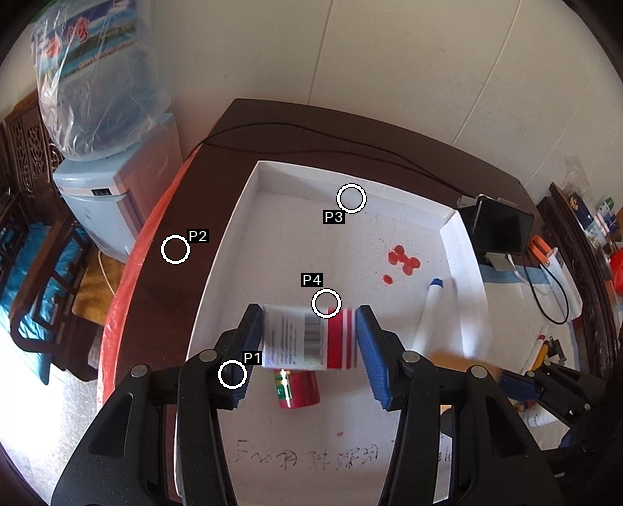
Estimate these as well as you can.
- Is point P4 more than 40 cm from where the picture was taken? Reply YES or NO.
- NO
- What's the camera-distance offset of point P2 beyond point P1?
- 14.0 cm
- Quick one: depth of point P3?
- 26.4 cm
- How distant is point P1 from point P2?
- 18.0 cm
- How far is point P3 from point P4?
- 12.6 cm
